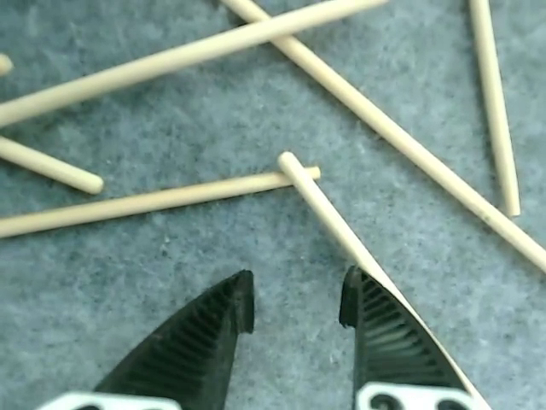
### How much distance separates the camera from pixel (294, 161), in centimeters? Roughly is fine. Use a full sentence.
The range from the camera to pixel (294, 161) is 12 cm.

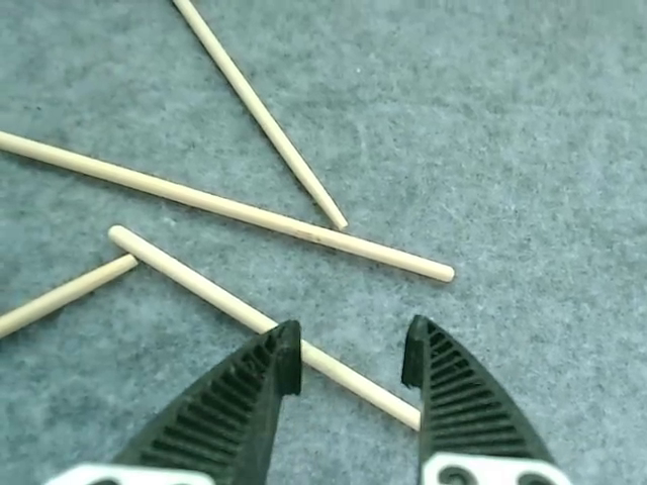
### How much distance separates the camera from pixel (506, 151), in centimeters? Roughly is fine. Use a full sentence.
The range from the camera to pixel (506, 151) is 19 cm.

